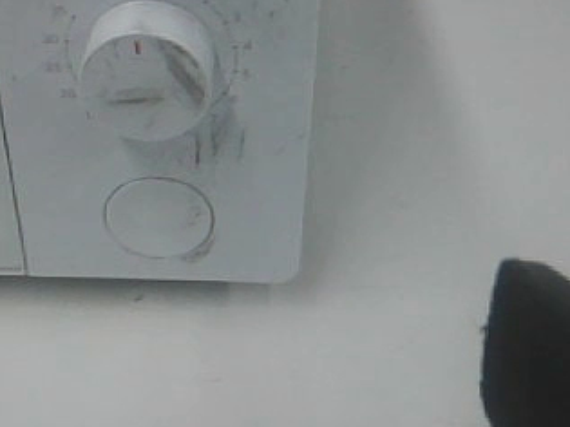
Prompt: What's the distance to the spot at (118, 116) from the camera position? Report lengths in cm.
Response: 24.8 cm

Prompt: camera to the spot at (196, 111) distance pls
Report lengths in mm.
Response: 247 mm

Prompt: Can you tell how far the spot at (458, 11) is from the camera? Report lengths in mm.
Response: 503 mm

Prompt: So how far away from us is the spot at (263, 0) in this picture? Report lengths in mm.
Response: 243 mm

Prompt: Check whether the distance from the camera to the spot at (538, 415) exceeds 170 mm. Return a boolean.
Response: false

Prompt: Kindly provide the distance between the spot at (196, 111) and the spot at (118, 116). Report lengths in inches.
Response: 0.9 in

